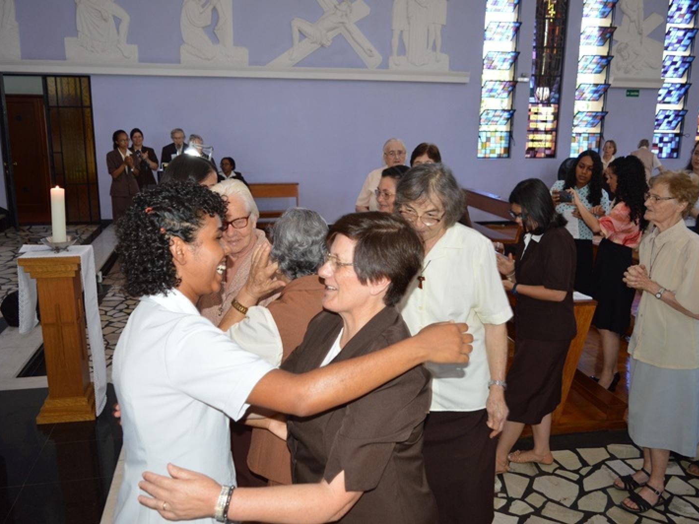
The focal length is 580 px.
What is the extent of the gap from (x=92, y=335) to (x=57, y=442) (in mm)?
642

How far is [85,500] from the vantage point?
2898 mm

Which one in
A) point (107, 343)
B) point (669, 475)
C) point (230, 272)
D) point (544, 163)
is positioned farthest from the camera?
point (544, 163)

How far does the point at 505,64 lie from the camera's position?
11416 mm

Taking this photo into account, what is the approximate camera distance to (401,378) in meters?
1.28

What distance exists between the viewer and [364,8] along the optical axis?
34.0ft

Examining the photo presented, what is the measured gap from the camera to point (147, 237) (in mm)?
1391

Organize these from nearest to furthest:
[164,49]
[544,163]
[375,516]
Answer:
[375,516]
[164,49]
[544,163]

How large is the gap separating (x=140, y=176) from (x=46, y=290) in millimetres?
5646

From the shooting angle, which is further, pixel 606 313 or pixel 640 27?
pixel 640 27

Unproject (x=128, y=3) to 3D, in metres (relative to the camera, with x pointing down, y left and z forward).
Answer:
(-4.31, 3.68, 9.69)

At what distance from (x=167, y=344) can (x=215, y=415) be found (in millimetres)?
247

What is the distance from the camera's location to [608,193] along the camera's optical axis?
6.45 meters

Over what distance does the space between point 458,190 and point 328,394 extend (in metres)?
1.37

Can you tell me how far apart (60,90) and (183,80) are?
209cm

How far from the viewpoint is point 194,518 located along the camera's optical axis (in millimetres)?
1284

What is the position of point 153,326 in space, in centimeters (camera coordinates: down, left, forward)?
(15, 45, 132)

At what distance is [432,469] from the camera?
2.30 meters

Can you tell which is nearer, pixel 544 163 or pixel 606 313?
pixel 606 313

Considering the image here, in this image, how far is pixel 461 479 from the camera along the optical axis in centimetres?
231

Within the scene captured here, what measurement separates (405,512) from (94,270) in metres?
2.94

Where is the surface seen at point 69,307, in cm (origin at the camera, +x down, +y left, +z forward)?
(27, 170, 353)

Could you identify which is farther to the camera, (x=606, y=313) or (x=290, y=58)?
(x=290, y=58)
